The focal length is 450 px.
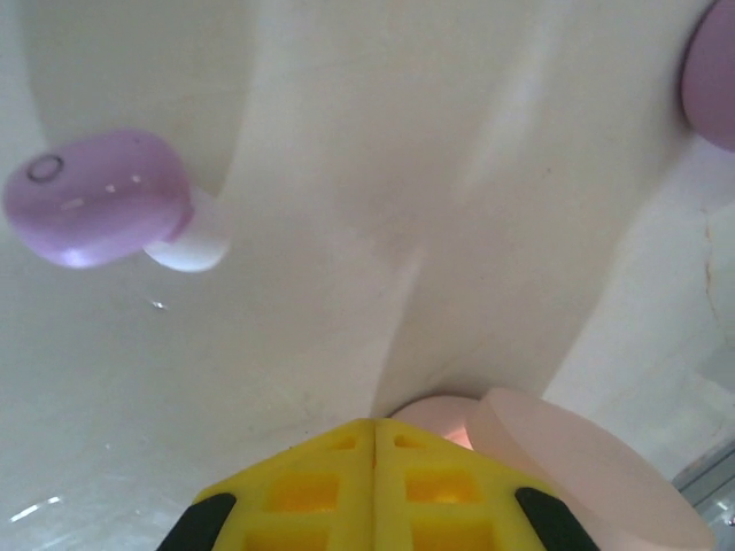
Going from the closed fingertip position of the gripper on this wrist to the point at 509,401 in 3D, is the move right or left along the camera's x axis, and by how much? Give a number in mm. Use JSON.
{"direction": "right", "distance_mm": 29}

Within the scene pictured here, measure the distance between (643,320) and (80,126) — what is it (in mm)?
153

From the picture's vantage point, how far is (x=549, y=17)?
0.273 feet

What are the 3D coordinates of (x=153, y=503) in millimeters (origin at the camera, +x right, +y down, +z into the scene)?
(-44, 47, 92)

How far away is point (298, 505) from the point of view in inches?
2.77

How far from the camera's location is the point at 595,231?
4.47 inches

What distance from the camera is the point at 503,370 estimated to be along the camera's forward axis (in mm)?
122

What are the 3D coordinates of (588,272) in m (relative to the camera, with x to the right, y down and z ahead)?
(0.058, -0.001, 0.119)

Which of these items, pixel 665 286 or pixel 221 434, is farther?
pixel 665 286

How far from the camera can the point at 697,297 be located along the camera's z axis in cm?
14.9

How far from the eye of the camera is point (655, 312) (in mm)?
142

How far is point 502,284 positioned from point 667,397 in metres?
0.114

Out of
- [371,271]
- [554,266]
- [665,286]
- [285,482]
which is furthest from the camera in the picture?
[665,286]

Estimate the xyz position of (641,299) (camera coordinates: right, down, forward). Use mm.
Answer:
(82, 7, 135)

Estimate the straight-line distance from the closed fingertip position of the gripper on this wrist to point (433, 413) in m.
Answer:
0.019

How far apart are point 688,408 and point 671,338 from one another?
53 mm

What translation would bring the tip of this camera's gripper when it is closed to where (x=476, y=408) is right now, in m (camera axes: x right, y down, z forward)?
(0.022, -0.006, 0.005)

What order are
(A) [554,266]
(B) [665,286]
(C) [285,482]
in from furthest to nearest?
1. (B) [665,286]
2. (A) [554,266]
3. (C) [285,482]

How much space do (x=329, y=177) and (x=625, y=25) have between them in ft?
0.227

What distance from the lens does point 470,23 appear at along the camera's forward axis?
7.7 centimetres

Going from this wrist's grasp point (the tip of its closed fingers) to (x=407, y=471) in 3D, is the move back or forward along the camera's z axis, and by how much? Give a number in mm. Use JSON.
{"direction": "back", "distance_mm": 23}

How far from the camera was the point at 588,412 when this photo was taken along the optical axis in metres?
0.151

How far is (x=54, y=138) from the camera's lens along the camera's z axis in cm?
6.0

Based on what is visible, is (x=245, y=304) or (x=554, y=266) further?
(x=554, y=266)

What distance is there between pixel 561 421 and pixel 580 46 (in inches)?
3.06

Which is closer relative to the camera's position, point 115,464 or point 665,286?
point 115,464
